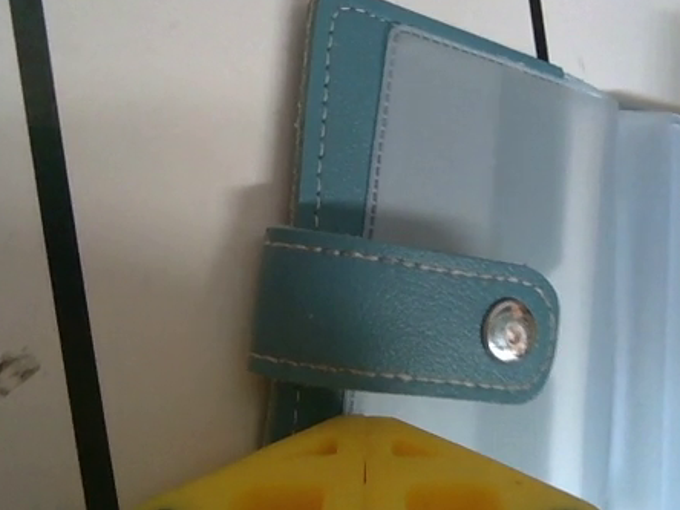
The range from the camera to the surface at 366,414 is 92 millimeters.
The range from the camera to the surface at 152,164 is 87 millimeters.
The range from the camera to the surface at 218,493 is 70 millimeters.
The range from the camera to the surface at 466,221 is 103 millimeters.
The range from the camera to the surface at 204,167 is 91 millimeters.
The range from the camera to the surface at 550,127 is 116 millimeters.
